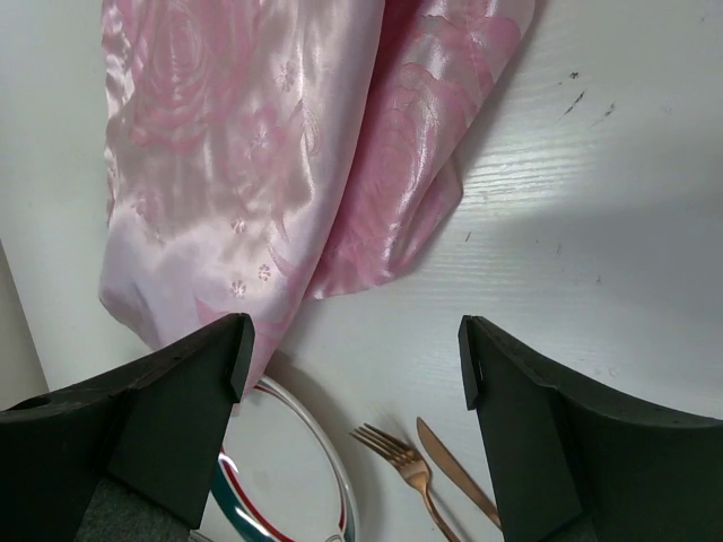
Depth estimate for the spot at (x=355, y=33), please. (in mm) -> 214 millimetres
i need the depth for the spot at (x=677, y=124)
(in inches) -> 7 inches
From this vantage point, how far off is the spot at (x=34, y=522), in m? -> 0.06 metres
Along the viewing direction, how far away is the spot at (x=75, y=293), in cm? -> 55 centimetres
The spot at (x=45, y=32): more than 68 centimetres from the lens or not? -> no
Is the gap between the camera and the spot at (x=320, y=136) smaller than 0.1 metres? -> no
